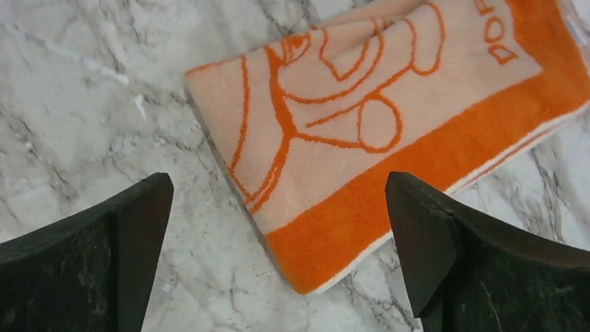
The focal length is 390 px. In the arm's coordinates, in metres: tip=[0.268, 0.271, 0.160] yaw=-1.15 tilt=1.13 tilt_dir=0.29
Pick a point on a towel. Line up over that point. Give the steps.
Towel: pixel (420, 87)
Spot straight below the gripper: (233, 202)
Offset right in the image: about 0.148 m
Offset up in the image: about 0.093 m
Image right, in the arm's axes = (cos(yaw), sin(yaw)) = (cos(-1.15), sin(-1.15)) = (0.408, -0.913)
Image up, in the arm's axes = (-sin(yaw), cos(yaw)) = (0.913, 0.408)
Move = offset right * image right + offset up * image up = 0.148 * (0.408, -0.913) + 0.093 * (0.913, 0.408) = (0.145, -0.097) m
New position = tip + move = (0.268, 0.271) + (0.145, -0.097) = (0.413, 0.174) m
Distance to move = sqrt(0.145^2 + (-0.097)^2) = 0.174 m
Lined up before moving (within 0.02 m)? 0.174 >= 0.02, so no
